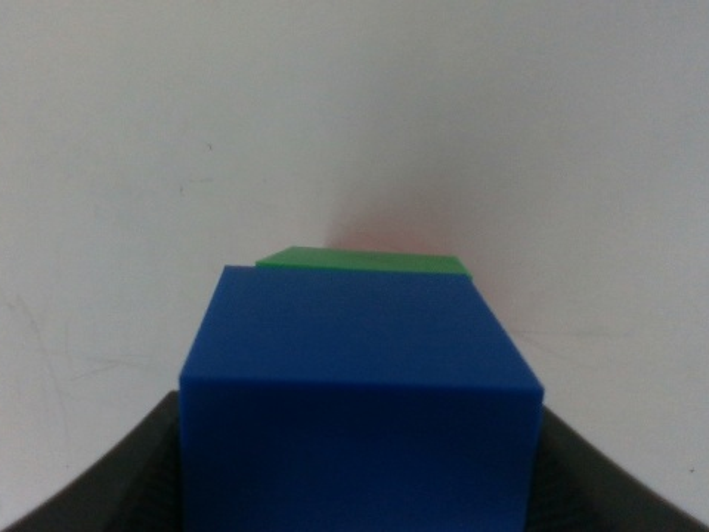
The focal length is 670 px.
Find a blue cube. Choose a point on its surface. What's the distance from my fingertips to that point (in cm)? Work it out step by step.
Where the fingertips would meet: pixel (340, 449), depth ≈ 11.9 cm
Blue cube: pixel (362, 392), depth ≈ 9.3 cm
Forward = object depth - fingertip depth = 9.3 - 11.9 = -2.6 cm
Right of the fingertips ≈ 0.2 cm
Down from the fingertips ≈ -1.5 cm
Total distance = sqrt(forward^2 + right^2 + down^2) = sqrt((-2.6)^2 + 0.2^2 + (-1.5)^2) = 3.0 cm
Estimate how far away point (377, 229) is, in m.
0.25
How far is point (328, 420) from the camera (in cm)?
9.3
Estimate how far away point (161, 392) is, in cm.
26.1
